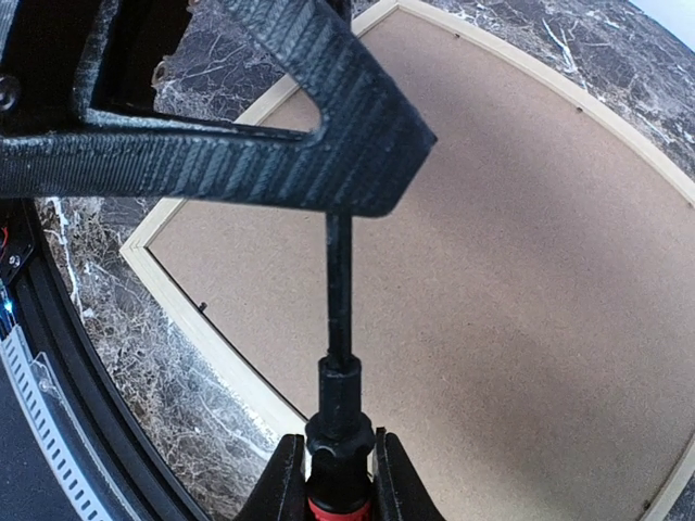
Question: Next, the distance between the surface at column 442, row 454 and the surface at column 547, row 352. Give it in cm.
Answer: 8.9

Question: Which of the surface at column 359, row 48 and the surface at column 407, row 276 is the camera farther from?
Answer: surface at column 407, row 276

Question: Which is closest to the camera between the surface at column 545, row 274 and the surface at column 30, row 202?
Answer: surface at column 545, row 274

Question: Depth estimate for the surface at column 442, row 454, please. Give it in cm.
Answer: 19.3

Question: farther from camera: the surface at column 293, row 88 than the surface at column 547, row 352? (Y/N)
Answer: Y

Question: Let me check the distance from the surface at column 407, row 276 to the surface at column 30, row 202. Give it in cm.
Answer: 41.2

